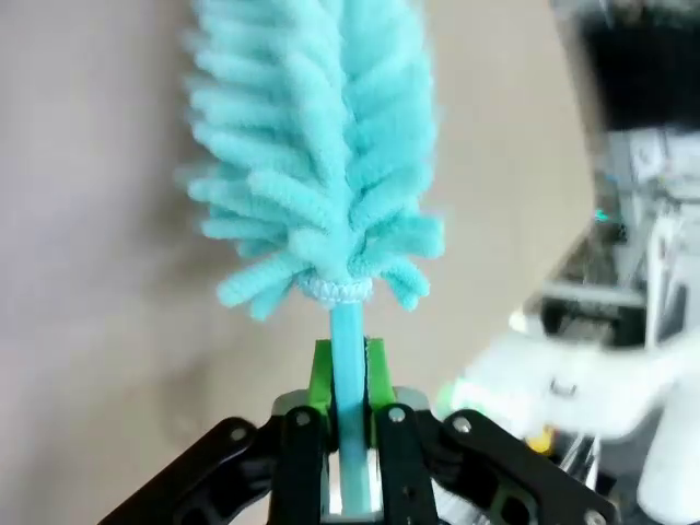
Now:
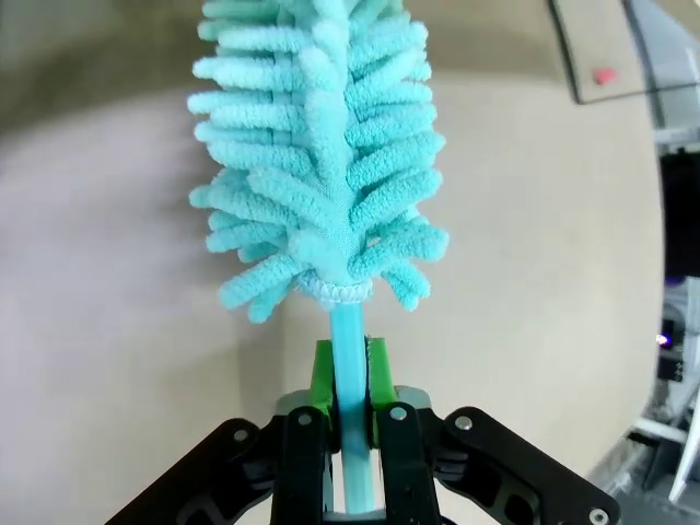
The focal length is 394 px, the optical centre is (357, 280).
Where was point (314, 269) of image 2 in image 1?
moved
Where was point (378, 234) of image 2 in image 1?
moved
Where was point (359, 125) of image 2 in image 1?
moved
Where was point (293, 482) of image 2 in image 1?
on the gripper
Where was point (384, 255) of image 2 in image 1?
moved
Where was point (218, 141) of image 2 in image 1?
moved
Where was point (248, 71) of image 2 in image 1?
moved
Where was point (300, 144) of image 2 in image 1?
moved
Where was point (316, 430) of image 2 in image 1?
on the gripper
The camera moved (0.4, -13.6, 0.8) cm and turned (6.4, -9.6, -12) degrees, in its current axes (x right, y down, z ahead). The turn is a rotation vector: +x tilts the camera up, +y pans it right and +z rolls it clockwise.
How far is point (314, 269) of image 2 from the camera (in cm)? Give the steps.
In image 1: it moved, so can't triangulate
Depth by eye ≈ 10.7 cm
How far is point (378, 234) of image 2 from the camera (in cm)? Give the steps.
In image 1: it moved, so can't triangulate
Depth by eye ≈ 10.8 cm
